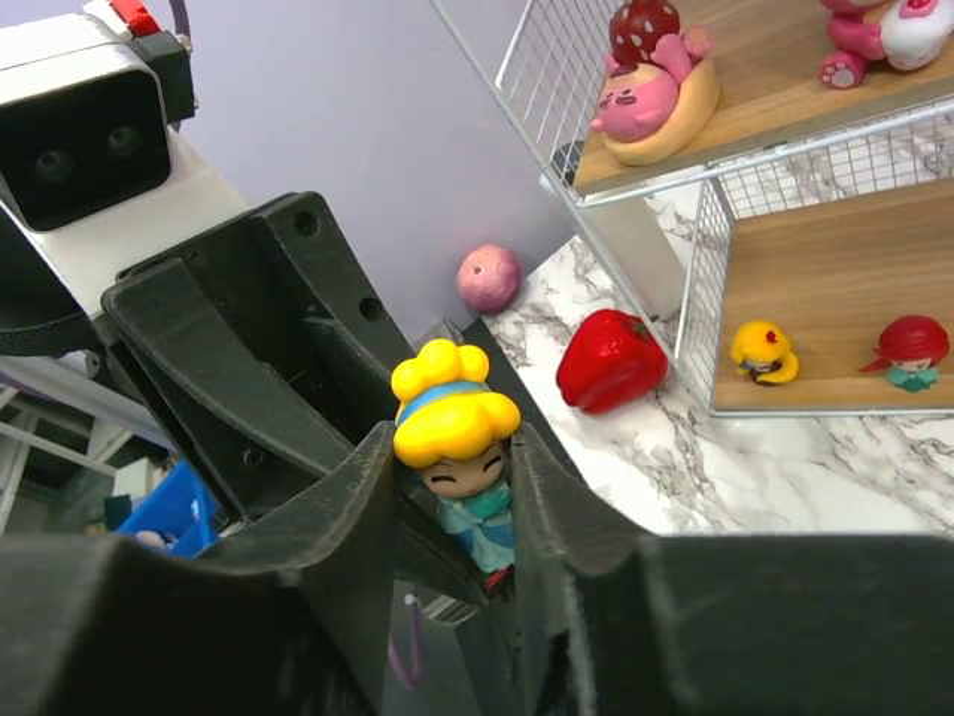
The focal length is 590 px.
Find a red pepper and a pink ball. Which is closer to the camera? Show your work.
Red pepper: at (611, 360), depth ≈ 46.6 cm
Pink ball: at (488, 275), depth ≈ 63.9 cm
Compare the depths: 46.6 < 63.9
Closer: red pepper
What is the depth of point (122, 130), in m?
0.148
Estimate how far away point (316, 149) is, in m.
0.550
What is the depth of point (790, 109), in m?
0.237
